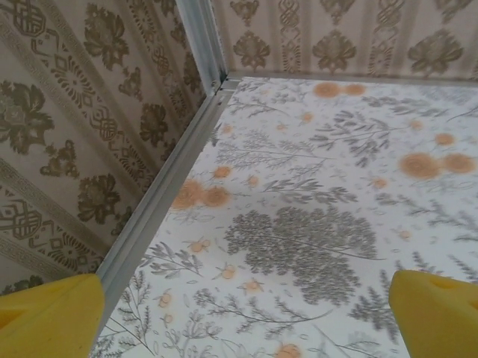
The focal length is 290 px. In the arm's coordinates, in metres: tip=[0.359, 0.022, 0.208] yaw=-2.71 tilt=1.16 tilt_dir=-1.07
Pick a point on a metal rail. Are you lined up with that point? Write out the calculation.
Metal rail: at (160, 194)
Going straight down, the gripper lands: below the image
Gap right in the image ≈ -0.143 m
Gap up in the image ≈ 0.203 m
Image right, in the arm's axes = (cos(yaw), sin(yaw)) = (cos(-2.71), sin(-2.71)) = (-0.908, -0.418)
Image up, in the arm's axes = (-sin(yaw), cos(yaw)) = (0.418, -0.908)
Move = gap right * image right + gap up * image up = -0.143 * (-0.908, -0.418) + 0.203 * (0.418, -0.908) = (0.215, -0.125) m
Target = tip + move = (0.359, 0.022) + (0.215, -0.125) = (0.574, -0.103) m
Length of the move = sqrt(0.215^2 + (-0.125)^2) = 0.249 m
Lined up (within 0.02 m)? 0.249 >= 0.02, so no
